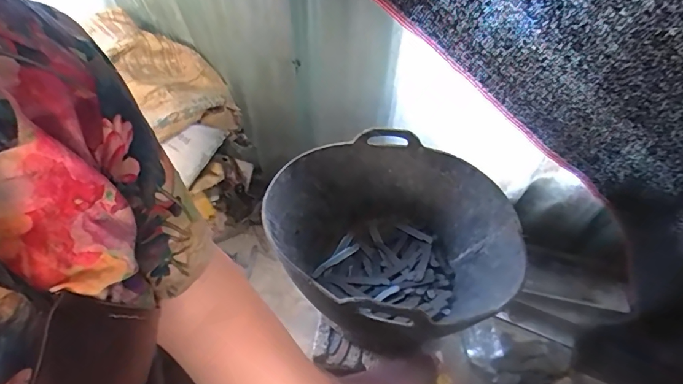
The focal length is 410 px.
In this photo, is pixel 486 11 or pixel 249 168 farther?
pixel 249 168

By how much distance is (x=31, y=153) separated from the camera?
0.203m

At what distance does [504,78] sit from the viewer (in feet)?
2.582

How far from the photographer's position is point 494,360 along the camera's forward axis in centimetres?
111.9

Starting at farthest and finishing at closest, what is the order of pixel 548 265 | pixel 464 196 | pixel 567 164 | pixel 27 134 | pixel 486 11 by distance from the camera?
pixel 548 265 → pixel 567 164 → pixel 464 196 → pixel 486 11 → pixel 27 134

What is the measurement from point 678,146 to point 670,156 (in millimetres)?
29

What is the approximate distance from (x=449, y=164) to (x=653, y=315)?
0.846 metres

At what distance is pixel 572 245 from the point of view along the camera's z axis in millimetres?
1336

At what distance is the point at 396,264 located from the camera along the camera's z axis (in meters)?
0.824

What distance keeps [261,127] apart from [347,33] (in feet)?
1.519

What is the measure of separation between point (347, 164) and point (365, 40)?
294mm

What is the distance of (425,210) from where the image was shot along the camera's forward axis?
860 mm

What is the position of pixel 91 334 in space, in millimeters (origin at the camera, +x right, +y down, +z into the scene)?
(-136, 78, 226)

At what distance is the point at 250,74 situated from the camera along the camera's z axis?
1.145 meters

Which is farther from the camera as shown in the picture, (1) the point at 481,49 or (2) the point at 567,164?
(2) the point at 567,164

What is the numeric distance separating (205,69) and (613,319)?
4.497 ft

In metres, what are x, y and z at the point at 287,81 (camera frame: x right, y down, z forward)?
(-0.142, -0.289, 1.079)

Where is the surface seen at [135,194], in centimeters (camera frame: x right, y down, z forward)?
(-13.2, 0.1, 26.6)

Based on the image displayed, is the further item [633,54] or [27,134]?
[633,54]

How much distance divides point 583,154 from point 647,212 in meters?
0.252

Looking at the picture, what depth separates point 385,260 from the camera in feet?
2.751

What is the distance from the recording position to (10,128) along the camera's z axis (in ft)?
0.649

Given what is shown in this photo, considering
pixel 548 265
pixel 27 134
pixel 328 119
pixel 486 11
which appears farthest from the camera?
pixel 548 265
